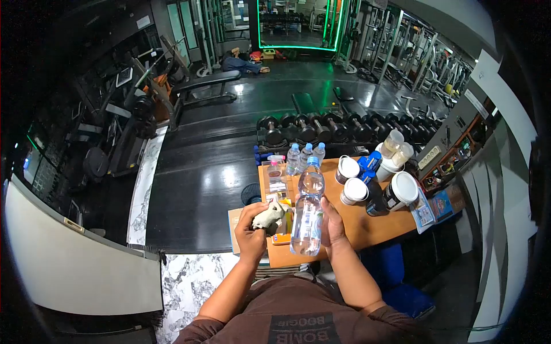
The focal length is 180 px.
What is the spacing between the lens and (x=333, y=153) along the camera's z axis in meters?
1.87

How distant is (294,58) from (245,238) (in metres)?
4.11

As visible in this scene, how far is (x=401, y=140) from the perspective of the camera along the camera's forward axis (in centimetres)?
74.6

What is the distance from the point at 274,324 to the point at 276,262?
0.59 meters

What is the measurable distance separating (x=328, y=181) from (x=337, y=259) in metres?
0.73

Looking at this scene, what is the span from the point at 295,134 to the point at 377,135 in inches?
25.25

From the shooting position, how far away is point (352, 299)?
0.35m

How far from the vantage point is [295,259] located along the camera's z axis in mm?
813

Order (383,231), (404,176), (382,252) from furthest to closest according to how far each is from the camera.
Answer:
1. (382,252)
2. (383,231)
3. (404,176)

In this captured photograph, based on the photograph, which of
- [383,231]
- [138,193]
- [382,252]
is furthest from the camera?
[138,193]

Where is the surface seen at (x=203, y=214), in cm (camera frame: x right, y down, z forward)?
(-75.2, 35.8, 175.3)

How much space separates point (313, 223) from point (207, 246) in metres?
1.46

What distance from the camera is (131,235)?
1501 mm

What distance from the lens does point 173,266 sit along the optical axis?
1.40 metres

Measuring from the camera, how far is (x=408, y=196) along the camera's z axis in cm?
78.1

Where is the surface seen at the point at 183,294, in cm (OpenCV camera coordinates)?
(-87.2, 109.8, 126.4)

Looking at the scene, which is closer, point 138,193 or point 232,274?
point 232,274

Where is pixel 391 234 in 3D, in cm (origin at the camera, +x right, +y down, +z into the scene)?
(73.3, 33.6, 87.7)

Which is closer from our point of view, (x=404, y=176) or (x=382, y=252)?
(x=404, y=176)

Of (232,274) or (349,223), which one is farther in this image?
(349,223)

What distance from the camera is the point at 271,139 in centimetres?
103.8

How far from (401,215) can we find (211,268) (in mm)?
1609

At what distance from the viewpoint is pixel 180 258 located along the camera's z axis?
1.44m
